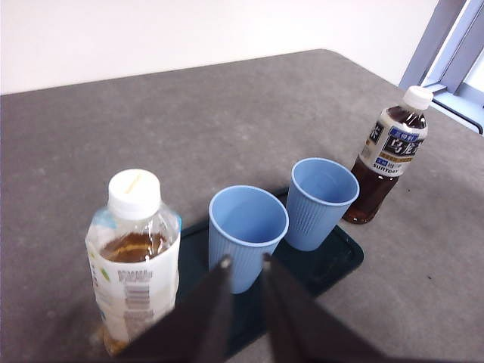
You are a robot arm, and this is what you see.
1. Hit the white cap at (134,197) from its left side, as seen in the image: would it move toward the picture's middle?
yes
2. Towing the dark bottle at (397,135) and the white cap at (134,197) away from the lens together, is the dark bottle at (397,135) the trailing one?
no
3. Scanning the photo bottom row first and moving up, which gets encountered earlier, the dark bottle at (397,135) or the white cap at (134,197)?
the white cap
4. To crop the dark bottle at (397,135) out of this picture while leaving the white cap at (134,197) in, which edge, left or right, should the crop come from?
right
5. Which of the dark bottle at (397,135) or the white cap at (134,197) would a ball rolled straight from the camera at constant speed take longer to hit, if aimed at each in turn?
the dark bottle
